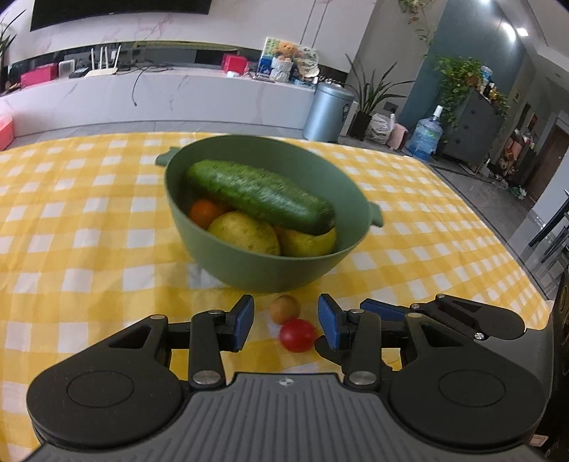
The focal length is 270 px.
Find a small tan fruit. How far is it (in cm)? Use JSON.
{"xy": [284, 308], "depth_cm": 21.2}
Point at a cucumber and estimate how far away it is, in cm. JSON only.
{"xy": [259, 195], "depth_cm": 19.4}
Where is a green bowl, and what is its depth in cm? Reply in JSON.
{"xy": [270, 269], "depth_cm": 18.0}
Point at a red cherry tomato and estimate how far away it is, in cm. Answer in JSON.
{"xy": [297, 335], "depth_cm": 19.6}
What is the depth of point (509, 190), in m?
3.312
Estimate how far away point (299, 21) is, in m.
1.347
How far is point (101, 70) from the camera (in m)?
1.032
